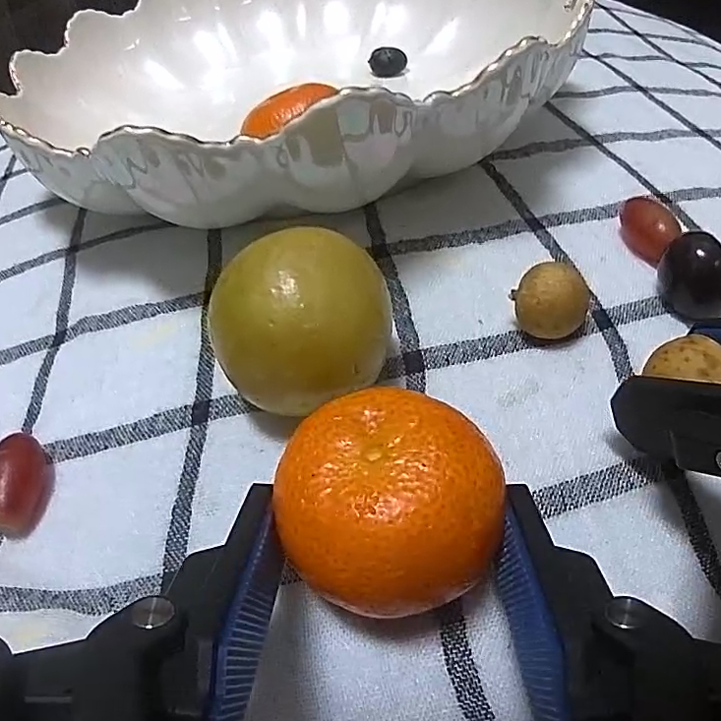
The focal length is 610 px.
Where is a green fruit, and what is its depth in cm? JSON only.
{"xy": [299, 322], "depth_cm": 13.8}
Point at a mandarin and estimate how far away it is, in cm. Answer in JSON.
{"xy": [390, 501], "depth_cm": 9.8}
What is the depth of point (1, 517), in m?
0.136
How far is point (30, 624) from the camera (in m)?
0.118
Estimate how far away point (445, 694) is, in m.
0.109
